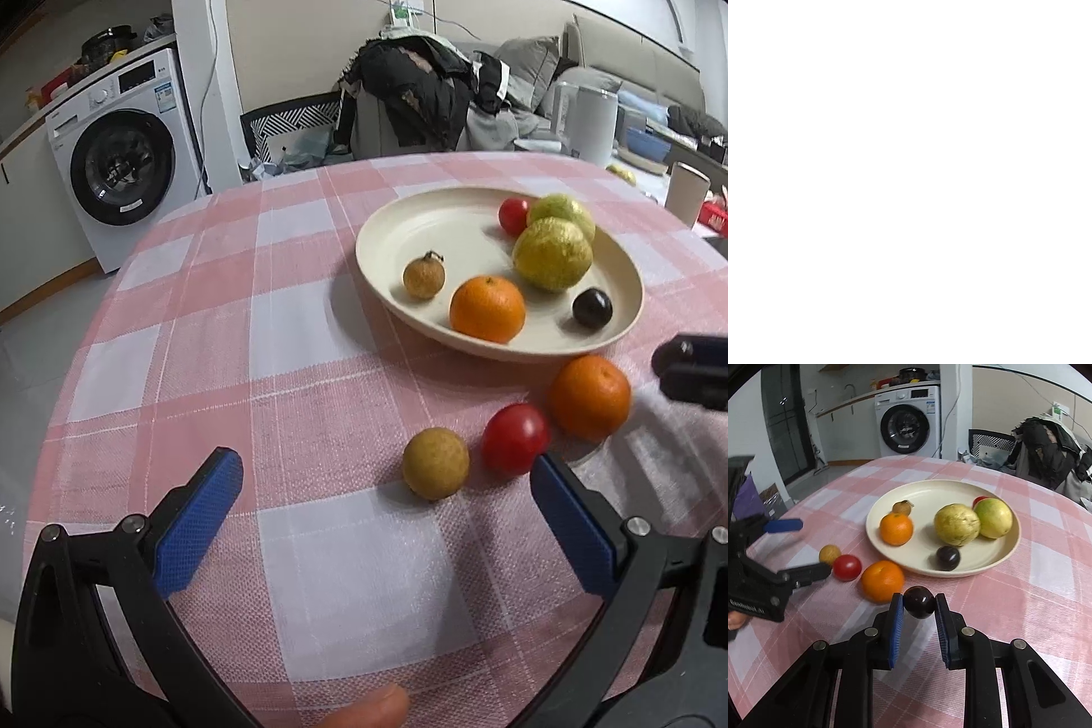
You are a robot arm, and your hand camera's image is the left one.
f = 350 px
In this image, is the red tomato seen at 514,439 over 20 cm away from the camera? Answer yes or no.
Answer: no
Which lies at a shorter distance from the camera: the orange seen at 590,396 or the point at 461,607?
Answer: point at 461,607
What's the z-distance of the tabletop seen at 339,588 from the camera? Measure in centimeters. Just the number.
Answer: 13.1
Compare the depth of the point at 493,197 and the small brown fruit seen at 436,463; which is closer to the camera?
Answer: small brown fruit seen at 436,463
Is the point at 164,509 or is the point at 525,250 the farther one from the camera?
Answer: point at 525,250
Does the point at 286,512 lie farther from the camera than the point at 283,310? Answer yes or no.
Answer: no
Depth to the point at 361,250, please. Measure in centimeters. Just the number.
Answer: 24.5
